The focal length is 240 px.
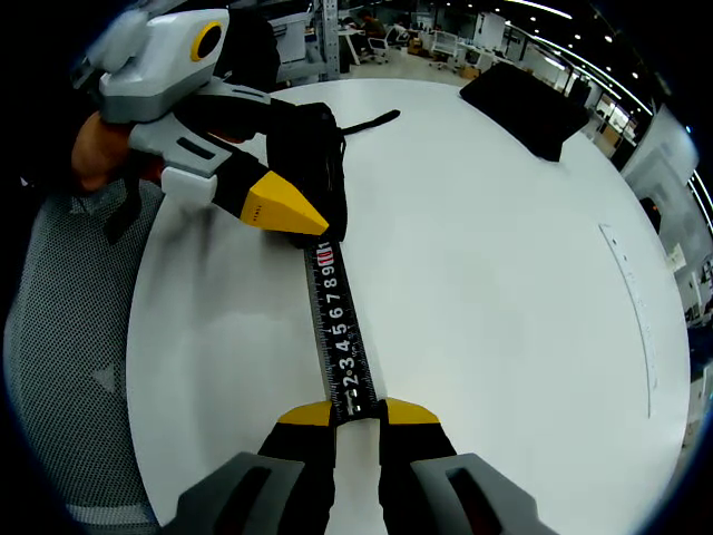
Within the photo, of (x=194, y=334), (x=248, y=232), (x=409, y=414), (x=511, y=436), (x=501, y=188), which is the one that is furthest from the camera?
(x=501, y=188)

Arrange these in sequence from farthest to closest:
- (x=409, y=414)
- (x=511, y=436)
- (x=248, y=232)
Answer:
(x=248, y=232) > (x=511, y=436) > (x=409, y=414)

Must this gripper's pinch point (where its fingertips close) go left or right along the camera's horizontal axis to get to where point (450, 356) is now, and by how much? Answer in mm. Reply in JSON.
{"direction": "right", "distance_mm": 54}

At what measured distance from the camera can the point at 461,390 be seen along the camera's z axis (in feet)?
0.41

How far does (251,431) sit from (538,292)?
0.758 feet

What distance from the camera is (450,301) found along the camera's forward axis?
14.9 cm

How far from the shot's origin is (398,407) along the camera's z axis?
3.69 inches

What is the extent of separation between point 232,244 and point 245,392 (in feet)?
0.36

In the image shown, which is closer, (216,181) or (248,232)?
(216,181)

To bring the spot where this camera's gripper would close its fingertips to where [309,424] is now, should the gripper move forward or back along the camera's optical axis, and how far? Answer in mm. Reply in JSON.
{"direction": "back", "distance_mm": 48}

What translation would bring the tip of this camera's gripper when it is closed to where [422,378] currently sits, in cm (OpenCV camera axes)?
(3.4, -0.4, 0.4)

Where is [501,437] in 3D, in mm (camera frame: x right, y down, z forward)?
(95, 103, 111)

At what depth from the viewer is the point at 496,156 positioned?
216 millimetres

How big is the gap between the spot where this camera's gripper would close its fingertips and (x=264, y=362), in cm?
6.4

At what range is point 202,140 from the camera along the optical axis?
0.329ft

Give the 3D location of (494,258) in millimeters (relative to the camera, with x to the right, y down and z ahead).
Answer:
(105, -19, 162)

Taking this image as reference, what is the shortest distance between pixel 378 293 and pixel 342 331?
0.04 meters

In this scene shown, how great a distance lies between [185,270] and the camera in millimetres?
158

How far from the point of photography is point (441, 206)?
18.0cm

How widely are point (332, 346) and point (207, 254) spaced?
13.0cm

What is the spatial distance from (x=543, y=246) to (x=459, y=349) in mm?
134

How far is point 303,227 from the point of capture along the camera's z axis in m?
0.13

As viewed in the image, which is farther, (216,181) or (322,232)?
(322,232)

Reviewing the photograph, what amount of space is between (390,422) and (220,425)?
0.11 meters

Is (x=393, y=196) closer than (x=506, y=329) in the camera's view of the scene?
No

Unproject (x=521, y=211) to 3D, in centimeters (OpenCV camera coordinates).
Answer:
(16.0, -7.0, 18.3)

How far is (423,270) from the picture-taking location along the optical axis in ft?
0.52
